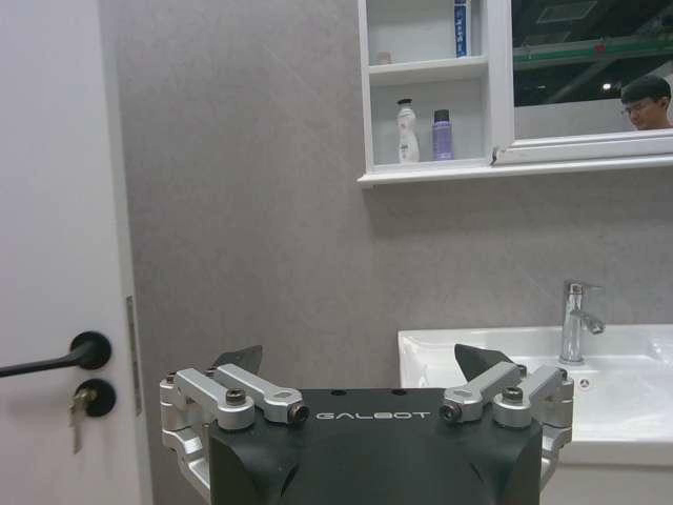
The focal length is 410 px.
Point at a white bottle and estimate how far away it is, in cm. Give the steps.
Location: (410, 155)
Edge pixels: (407, 99), (409, 162)
Size in pixels = sqrt((409 - 407)^2 + (162 - 99)^2) = 63 px
Actual size: about 13.5 cm
Depth = focal length * actual size / size in pixels = 410 * 13.5 / 63 = 87.9 cm
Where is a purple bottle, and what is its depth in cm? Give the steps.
Location: (443, 141)
Edge pixels: (441, 109), (443, 159)
Size in pixels = sqrt((443 - 441)^2 + (159 - 109)^2) = 50 px
Actual size: about 11.2 cm
Depth = focal length * actual size / size in pixels = 410 * 11.2 / 50 = 91.8 cm
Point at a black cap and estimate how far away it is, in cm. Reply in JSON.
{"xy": [440, 115], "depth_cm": 93.5}
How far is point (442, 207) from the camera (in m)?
1.009
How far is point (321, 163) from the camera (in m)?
1.035
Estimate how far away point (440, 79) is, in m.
0.966
